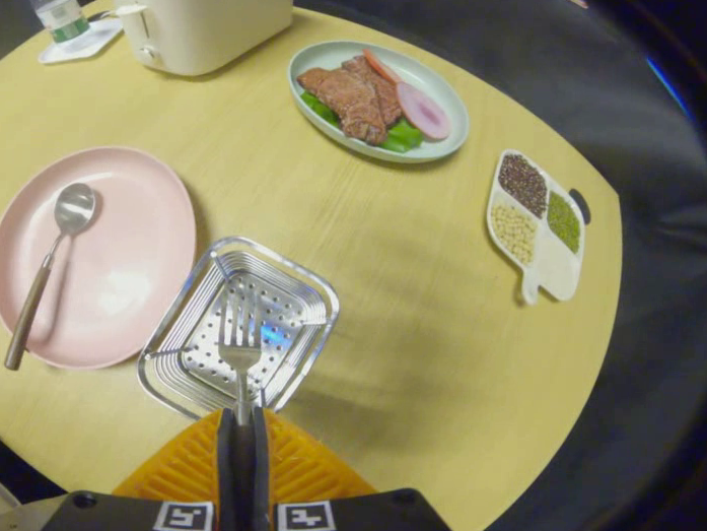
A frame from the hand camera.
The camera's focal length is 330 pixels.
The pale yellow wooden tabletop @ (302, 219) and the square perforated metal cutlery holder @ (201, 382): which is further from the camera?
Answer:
pale yellow wooden tabletop
